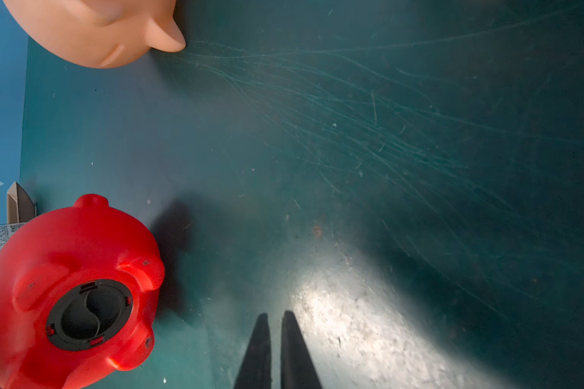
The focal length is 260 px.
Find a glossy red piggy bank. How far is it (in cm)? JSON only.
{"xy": [76, 274], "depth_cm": 14.9}
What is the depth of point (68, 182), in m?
0.359
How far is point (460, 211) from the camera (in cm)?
10.3
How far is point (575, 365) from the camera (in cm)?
8.4
